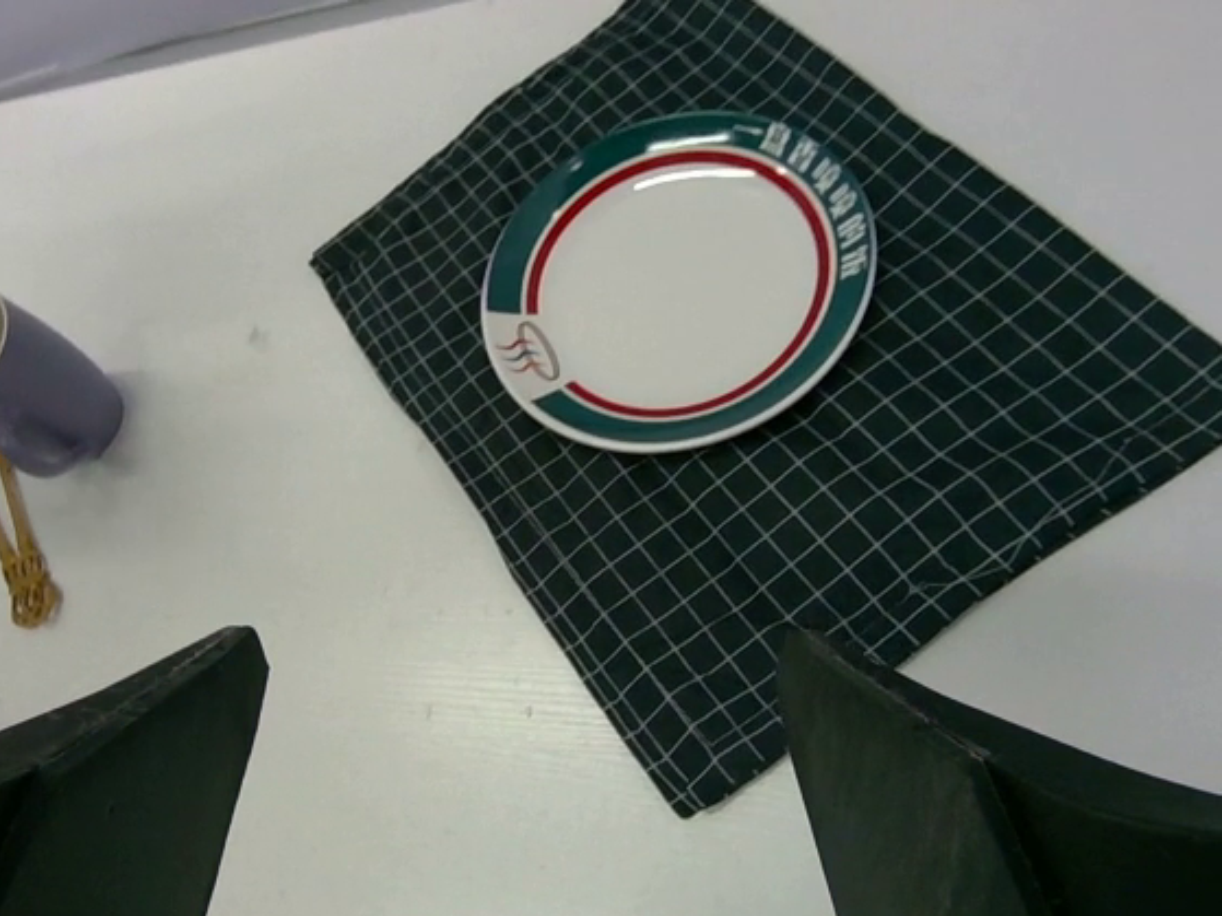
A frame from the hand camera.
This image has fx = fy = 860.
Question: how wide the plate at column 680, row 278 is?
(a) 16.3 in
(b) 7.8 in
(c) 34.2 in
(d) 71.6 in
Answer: b

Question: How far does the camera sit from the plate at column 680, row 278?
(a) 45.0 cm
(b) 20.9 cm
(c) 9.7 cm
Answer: a

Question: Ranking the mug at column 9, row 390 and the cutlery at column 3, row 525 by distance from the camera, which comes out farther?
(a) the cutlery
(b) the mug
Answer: a

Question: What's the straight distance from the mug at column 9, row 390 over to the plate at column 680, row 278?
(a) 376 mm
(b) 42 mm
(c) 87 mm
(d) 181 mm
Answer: a

